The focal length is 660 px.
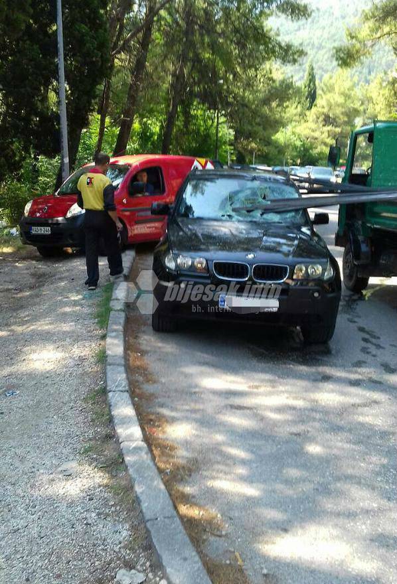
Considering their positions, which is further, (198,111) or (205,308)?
(198,111)

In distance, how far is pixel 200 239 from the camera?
6691mm

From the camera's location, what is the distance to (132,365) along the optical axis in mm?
5941

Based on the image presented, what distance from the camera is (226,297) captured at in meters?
6.21

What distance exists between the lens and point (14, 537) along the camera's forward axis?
3.36m

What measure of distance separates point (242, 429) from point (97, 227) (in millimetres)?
4564

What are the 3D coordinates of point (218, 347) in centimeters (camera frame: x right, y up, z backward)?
(21, -56, -668)

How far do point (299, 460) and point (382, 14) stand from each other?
29343 mm

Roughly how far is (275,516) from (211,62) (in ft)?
82.8

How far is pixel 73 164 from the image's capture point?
2045 centimetres

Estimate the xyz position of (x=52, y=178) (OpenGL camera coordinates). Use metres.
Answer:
(-4.79, 3.70, -21.48)

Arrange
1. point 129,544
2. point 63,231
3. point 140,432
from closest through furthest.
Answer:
point 129,544 → point 140,432 → point 63,231

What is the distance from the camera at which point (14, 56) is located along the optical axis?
16906mm

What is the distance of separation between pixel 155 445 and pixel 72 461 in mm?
586

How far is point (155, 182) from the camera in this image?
42.0 feet

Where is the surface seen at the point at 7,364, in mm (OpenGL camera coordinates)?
(-1738, -656, -5980)

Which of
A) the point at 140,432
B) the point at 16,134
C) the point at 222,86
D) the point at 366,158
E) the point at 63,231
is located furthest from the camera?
the point at 222,86

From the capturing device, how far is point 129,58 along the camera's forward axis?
81.1 ft

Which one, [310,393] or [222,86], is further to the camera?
[222,86]

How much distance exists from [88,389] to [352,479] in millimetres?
2179

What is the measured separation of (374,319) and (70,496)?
17.8ft

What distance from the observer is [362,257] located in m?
8.61

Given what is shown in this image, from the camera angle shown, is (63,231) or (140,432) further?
(63,231)
